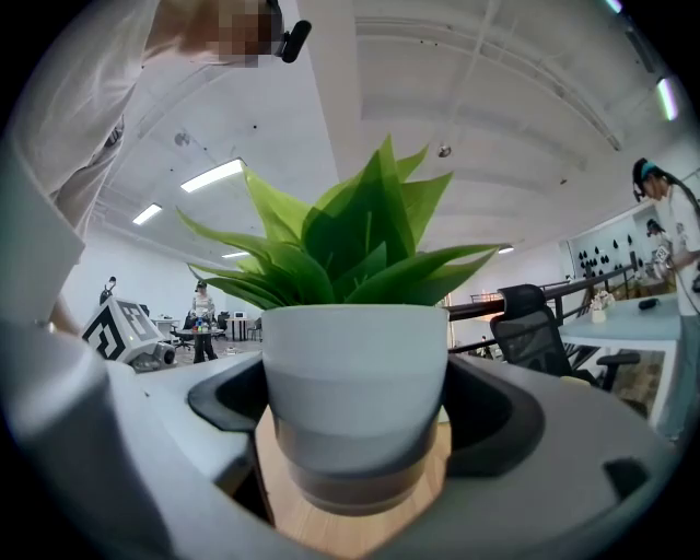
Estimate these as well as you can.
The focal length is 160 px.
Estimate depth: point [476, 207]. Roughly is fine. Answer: 401 centimeters
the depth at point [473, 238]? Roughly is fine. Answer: 544 centimeters
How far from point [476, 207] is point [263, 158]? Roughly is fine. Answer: 547 centimeters
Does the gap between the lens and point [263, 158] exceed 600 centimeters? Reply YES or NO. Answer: NO
